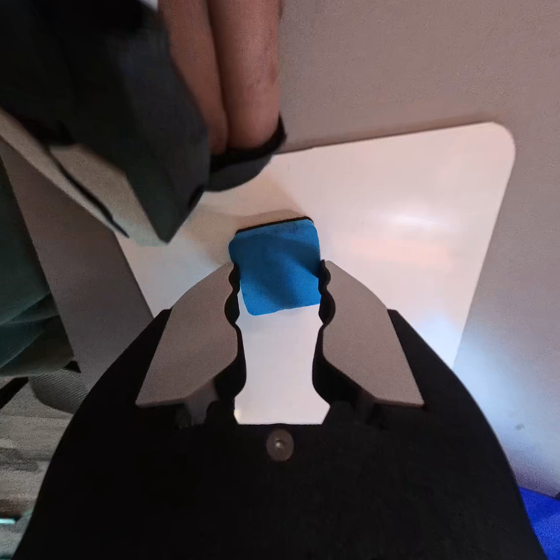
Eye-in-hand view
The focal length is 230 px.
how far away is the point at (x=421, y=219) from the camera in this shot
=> around 14.3 centimeters
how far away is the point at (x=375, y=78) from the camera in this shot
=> around 11.2 centimeters
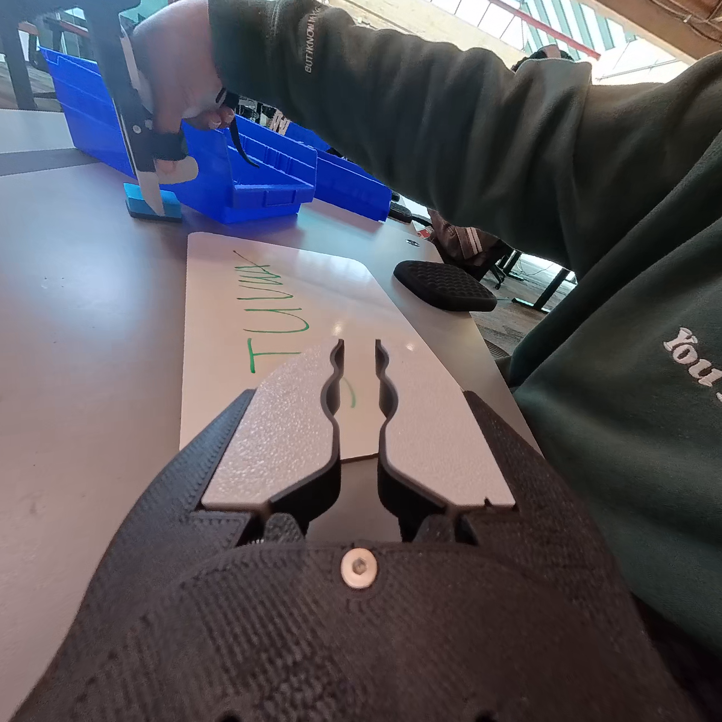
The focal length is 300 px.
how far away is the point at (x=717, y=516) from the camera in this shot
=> around 15.4 centimeters
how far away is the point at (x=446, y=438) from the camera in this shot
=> around 7.9 centimeters
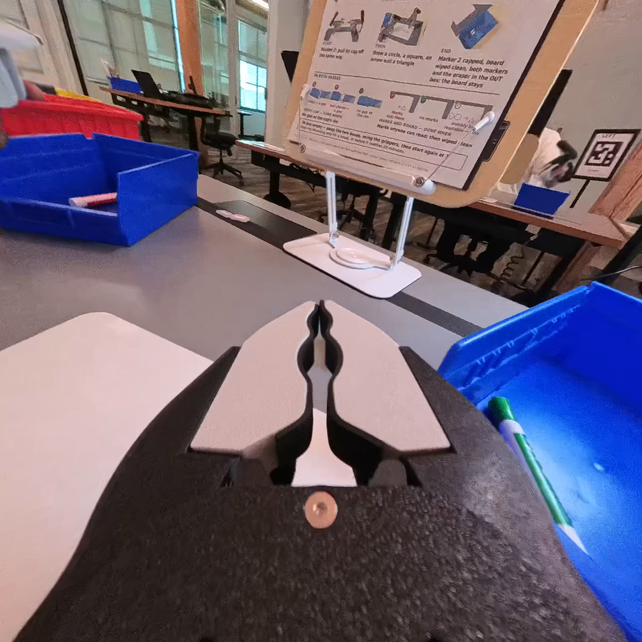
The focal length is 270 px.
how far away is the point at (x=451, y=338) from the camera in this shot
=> around 35.1 centimeters
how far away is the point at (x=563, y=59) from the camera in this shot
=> around 25.9 centimeters
